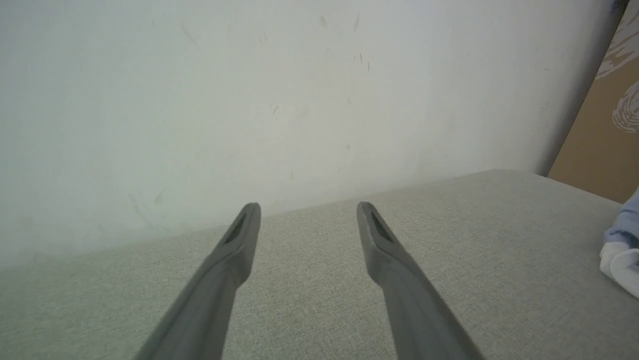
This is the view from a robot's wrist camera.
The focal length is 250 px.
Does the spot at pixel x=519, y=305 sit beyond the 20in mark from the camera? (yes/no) No
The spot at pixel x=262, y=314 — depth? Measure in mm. About 199mm from the camera.
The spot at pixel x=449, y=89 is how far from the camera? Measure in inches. The depth is 23.0in.
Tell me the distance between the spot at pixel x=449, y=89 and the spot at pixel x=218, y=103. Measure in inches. Best guess: 20.6in.
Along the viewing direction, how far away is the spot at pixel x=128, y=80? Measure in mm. Close to 331mm.
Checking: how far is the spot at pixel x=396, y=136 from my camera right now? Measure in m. I'd say 0.578m.
